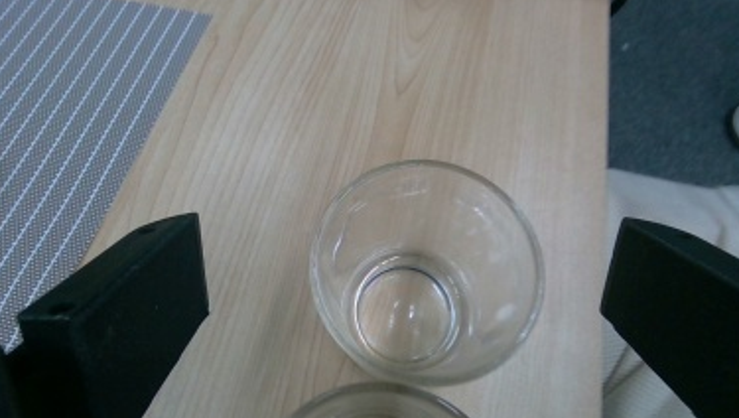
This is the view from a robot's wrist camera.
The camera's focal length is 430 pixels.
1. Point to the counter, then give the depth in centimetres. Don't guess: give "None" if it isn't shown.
(460, 71), 27.6 cm
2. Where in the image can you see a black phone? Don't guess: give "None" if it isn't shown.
None
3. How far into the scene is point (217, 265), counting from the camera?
22.0 cm
